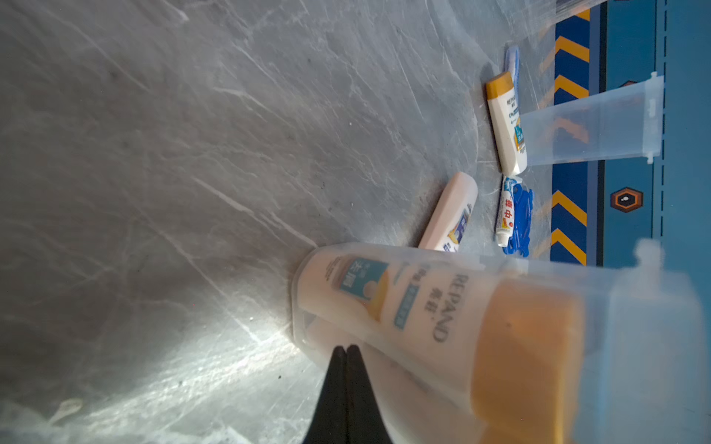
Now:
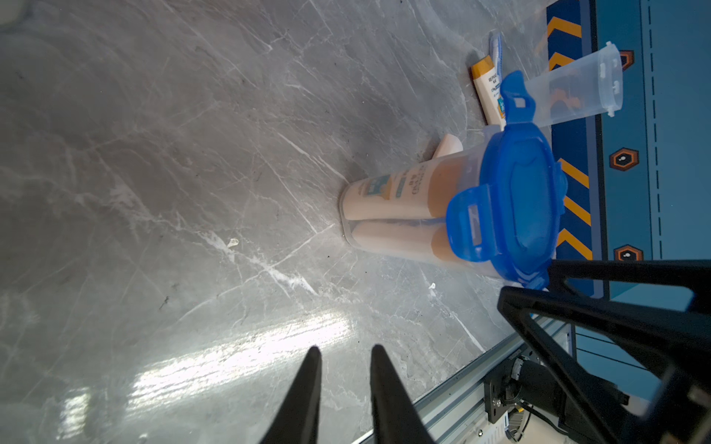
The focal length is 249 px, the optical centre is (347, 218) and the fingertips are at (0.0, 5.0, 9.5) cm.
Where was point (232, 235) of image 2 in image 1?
[65, 394]
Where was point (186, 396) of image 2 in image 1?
out of view
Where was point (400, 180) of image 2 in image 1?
[406, 289]
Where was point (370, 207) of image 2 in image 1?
[342, 315]
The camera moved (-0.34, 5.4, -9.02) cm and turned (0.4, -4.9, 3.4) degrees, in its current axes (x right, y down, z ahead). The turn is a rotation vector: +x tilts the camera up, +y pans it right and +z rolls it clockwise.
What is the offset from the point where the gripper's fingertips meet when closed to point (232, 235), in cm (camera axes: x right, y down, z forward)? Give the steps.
In image 1: (65, 394)
Lens distortion: small
Corrected for the turn = (65, 394) rotated by (-0.4, 4.9, -3.4) degrees = (118, 396)
Shift in y = 396 - 235 = 161 px
Pixels from centre = 396 - 218 = 178 px
Depth = (focal length × move down - pixels from centre × move ahead) / shift = (249 × 5.4 - 178 × (-9.02)) / 161 = (1344.6 - (-1605.56)) / 161 = 2950.16 / 161 = 18.3 cm
Right of the camera = (x - centre x) × depth / focal length = (232 - 347) × 18.3 / 249 = -8.5 cm
Down from the camera = (y - centre y) × depth / focal length = (235 - 218) × 18.3 / 249 = 1.2 cm
From the fingertips = (right, down, depth) - fingertips = (-8.5, 1.2, 18.3) - (0.0, 5.0, 9.5) = (-8.5, -3.8, 8.8) cm
Between the fingers? no
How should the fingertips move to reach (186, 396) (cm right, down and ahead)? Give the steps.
In image 1: out of view, so can't triangulate
Estimated depth ≈ 16.9 cm
Right of the camera ≈ -11.0 cm
Down from the camera ≈ 11.3 cm
From the fingertips = (right, down, depth) - fingertips = (-11.0, 11.3, 16.9) - (0.0, 5.0, 9.5) = (-11.0, 6.3, 7.4) cm
Between the fingers? no
